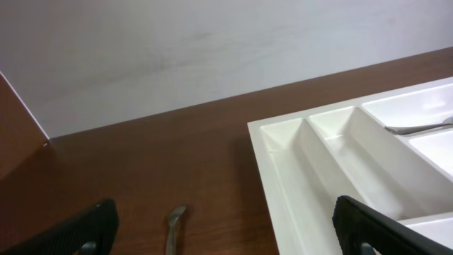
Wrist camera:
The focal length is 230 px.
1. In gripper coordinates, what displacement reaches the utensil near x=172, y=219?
left by 7.4 cm, then down by 17.4 cm, then forward by 15.3 cm
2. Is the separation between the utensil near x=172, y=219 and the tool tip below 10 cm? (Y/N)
N
